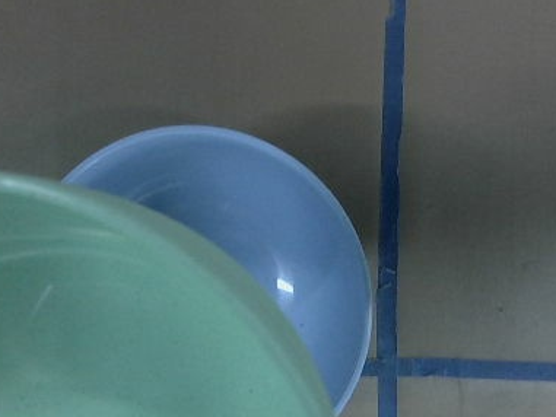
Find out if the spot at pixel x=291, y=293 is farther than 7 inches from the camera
Yes.
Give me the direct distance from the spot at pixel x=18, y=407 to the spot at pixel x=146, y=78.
About 8.0 inches.
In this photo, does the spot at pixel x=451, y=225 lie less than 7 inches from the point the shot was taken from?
No.
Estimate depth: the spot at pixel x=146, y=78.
About 13.7 inches.
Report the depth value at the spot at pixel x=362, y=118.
About 13.5 inches.
